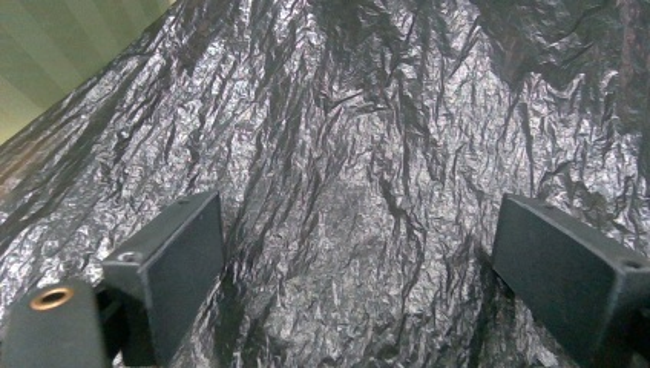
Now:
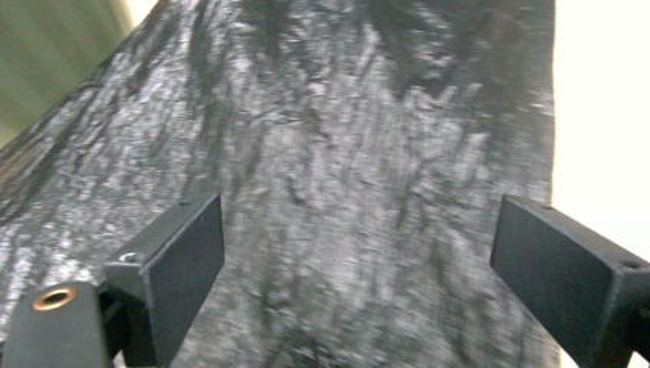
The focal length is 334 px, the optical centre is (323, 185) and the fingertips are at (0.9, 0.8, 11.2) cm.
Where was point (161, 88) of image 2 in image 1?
[218, 63]
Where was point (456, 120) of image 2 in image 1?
[587, 115]
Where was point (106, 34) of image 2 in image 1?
out of view
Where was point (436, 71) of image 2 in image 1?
[552, 55]
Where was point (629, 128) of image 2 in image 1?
out of view
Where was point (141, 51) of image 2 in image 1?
[195, 16]
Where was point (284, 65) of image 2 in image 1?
[366, 41]
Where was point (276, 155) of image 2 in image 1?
[363, 151]
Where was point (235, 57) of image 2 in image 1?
[306, 29]
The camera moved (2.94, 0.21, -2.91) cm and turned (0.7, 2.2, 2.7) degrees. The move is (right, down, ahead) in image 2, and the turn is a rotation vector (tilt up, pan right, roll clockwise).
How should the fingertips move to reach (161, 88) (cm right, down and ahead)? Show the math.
Same point in image 1: (218, 63)
Lens distortion: small
Corrected for the turn = (218, 63) rotated by (-0.7, -2.2, -2.7) degrees = (199, 71)
Shift in x = 199 - 161 = 38 px
Pixels from centre = 199 - 323 = -124 px
Depth = (focal length * move right - pixels from centre * move ahead) / shift = (334 * 2.94 - (-124) * (-2.91)) / 38 = (981.96 - 360.84) / 38 = 621.12 / 38 = 16.3 cm
Right of the camera = (x - centre x) * depth / focal length = (161 - 323) * 16.3 / 334 = -7.9 cm
Down from the camera = (y - centre y) * depth / focal length = (88 - 185) * 16.3 / 334 = -4.7 cm
From the fingertips = (right, down, depth) - fingertips = (-7.9, -4.7, 16.3) - (0.9, 0.8, 11.2) = (-8.8, -5.5, 5.1) cm
Between the fingers? no
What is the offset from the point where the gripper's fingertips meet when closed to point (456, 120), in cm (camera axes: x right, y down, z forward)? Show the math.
Same point in image 1: (587, 115)
Lens distortion: small
Corrected for the turn = (587, 115) rotated by (-0.7, -2.2, -2.7) degrees = (563, 110)
Shift in x = 563 - 456 = 107 px
Pixels from centre = 563 - 323 = 240 px
Depth = (focal length * move right - pixels from centre * move ahead) / shift = (334 * 2.94 - 240 * (-2.91)) / 107 = (981.96 - (-698.4)) / 107 = 1680.36 / 107 = 15.7 cm
Right of the camera = (x - centre x) * depth / focal length = (456 - 323) * 15.7 / 334 = 6.3 cm
Down from the camera = (y - centre y) * depth / focal length = (120 - 185) * 15.7 / 334 = -3.1 cm
From the fingertips = (right, down, depth) - fingertips = (6.3, -3.1, 15.7) - (0.9, 0.8, 11.2) = (5.4, -3.9, 4.5) cm
Between the fingers? no
